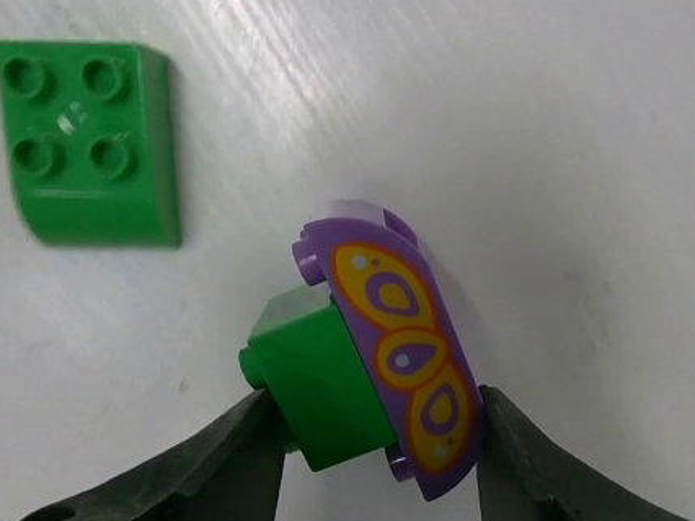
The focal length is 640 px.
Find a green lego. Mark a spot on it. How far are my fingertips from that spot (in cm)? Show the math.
Where the fingertips would meet: pixel (379, 401), depth ≈ 14.9 cm
Green lego: pixel (87, 120), depth ≈ 13.7 cm
Forward = object depth − fingertip depth = 13.7 − 14.9 = -1.2 cm
Right of the fingertips ≈ -6.3 cm
Down from the fingertips ≈ -6.2 cm
Straight-line distance = √(forward² + right² + down²) = √((-1.2)² + (-6.3)² + (-6.2)²) = 8.9 cm
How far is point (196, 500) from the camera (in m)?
0.085
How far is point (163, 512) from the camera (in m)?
0.077
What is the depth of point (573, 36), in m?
0.156
